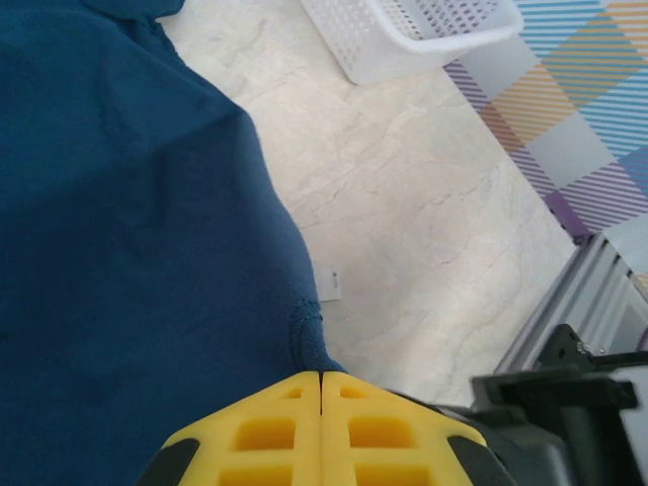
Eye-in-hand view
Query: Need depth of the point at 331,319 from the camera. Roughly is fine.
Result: 35 cm, roughly.
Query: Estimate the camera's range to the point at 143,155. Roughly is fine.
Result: Roughly 30 cm.
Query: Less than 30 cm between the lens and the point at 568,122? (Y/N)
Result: N
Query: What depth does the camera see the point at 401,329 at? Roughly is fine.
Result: Estimated at 38 cm.
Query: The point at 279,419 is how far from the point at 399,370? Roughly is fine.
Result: 31 cm
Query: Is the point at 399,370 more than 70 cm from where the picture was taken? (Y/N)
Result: N
